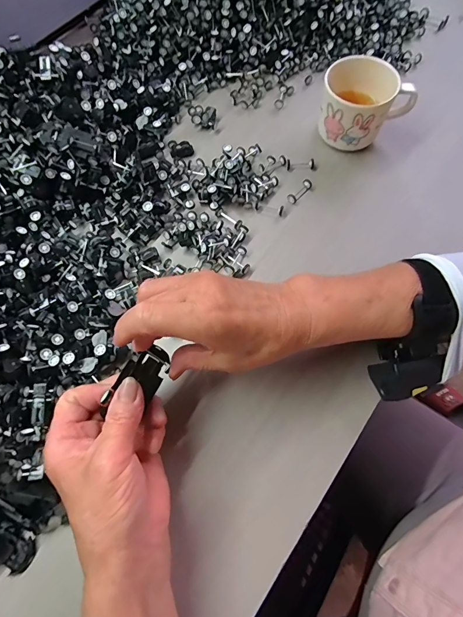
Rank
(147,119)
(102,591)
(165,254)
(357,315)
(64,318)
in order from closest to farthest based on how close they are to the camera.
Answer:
(102,591)
(357,315)
(64,318)
(165,254)
(147,119)

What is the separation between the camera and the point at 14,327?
31.6 cm

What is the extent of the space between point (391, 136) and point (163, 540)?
1.458 feet

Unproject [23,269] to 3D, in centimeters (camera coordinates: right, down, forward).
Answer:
(-18.5, -3.5, 31.8)

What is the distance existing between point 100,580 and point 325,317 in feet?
0.685

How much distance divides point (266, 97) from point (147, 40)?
0.157 metres

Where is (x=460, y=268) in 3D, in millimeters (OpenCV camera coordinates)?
(174, -31, 269)

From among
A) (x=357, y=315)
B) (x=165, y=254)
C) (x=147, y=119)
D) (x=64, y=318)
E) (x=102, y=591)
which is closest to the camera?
(x=102, y=591)

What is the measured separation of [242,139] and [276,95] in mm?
76

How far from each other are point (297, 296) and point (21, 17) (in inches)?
53.19

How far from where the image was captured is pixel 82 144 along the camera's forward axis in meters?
0.356

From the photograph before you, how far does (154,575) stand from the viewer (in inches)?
8.81

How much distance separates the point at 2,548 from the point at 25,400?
0.346 feet

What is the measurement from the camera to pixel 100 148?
36.2 cm

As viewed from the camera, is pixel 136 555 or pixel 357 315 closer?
pixel 136 555

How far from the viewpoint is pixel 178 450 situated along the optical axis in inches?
11.67

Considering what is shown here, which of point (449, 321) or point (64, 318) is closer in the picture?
point (449, 321)

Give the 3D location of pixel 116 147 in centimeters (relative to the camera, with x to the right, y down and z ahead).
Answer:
(-12.2, -17.1, 37.5)

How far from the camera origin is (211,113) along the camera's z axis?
0.414 meters

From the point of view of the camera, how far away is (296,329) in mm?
245

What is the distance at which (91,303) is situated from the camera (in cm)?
32.8

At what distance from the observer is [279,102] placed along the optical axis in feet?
1.391

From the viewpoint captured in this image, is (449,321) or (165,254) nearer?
(449,321)
